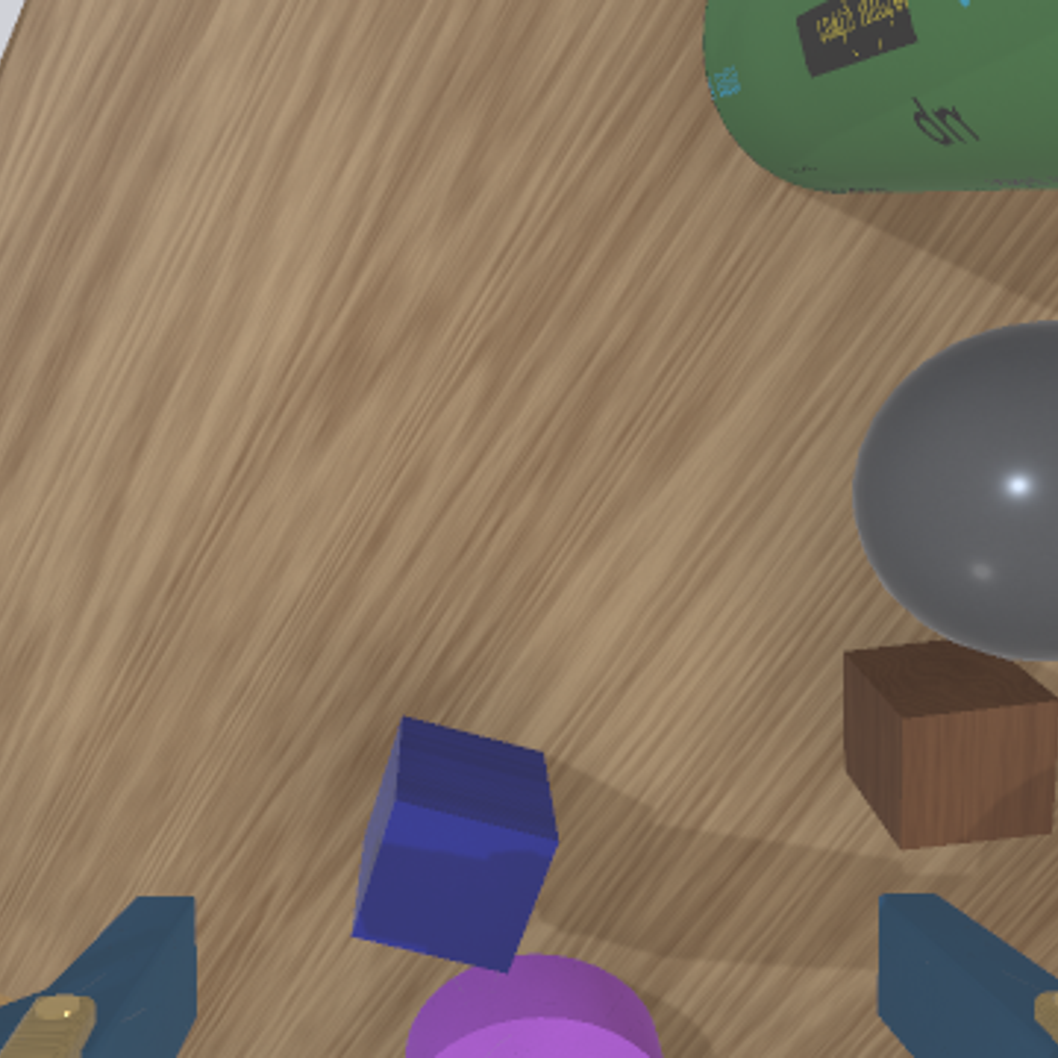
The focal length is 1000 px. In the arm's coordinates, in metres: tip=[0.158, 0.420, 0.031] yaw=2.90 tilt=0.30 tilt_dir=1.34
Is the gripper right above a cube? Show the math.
Cube: at (456, 847)
Spot straight below the gripper: (509, 724)
Offset right in the picture ≈ -0.011 m
Offset up in the picture ≈ -0.008 m
Picture right, in the arm's axes = (cos(yaw), sin(yaw)) = (cos(2.90), sin(2.90)) = (-0.971, 0.239)
Picture up, in the arm's axes = (-sin(yaw), cos(yaw)) = (-0.239, -0.971)
Move = offset right · picture right + offset up · picture up = -0.011 · (-0.971, 0.239) + (-0.008) · (-0.239, -0.971) = (0.013, 0.005) m
Target = tip + move = (0.158, 0.420) + (0.013, 0.005) = (0.171, 0.425) m
Distance to move = √(0.013² + 0.005²) = 0.014 m
Lined up (within 0.02 m)? 0.014 < 0.02, so yes
